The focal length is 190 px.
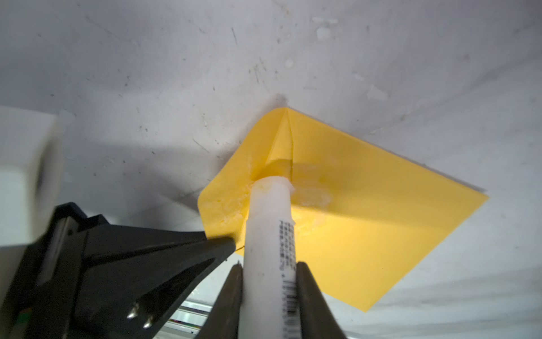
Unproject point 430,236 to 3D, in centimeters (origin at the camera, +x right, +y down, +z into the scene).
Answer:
(9.7, 4.0, 11.4)

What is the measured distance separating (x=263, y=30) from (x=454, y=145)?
0.10m

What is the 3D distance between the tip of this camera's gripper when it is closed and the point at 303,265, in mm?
20

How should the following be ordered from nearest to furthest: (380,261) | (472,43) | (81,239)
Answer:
(472,43) → (81,239) → (380,261)

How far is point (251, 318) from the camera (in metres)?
0.06

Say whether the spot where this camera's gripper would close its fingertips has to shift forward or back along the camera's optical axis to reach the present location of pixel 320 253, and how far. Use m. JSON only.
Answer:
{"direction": "forward", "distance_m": 0.040}

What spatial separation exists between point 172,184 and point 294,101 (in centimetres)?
10.0

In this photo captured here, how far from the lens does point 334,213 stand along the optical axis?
12.0 cm

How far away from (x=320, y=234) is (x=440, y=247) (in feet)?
0.23

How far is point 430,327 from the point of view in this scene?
0.472ft

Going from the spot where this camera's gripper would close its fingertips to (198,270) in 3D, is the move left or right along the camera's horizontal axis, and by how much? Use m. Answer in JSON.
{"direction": "left", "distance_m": 0.048}

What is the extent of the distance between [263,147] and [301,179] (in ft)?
0.10

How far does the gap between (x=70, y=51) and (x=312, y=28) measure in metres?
0.14

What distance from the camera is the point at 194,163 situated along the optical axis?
0.12 metres

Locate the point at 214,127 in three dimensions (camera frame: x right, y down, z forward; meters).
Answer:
(-0.031, -0.021, 0.113)

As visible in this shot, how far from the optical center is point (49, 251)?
0.328 ft

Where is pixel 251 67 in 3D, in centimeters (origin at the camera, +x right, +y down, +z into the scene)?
(-0.8, -4.6, 9.6)

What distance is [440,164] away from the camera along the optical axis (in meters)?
0.10

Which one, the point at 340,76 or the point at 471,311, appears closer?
the point at 340,76

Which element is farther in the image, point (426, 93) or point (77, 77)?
point (77, 77)

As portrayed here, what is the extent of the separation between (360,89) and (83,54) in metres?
0.16

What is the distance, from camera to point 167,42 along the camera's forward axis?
0.10m

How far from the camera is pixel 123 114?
0.398 feet

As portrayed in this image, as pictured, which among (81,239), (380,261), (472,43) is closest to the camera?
(472,43)

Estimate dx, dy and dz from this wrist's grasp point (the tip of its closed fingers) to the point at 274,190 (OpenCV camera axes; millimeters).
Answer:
(3, -38, 8)

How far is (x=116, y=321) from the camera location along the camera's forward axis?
0.305 feet

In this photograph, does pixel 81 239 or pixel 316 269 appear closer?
pixel 81 239
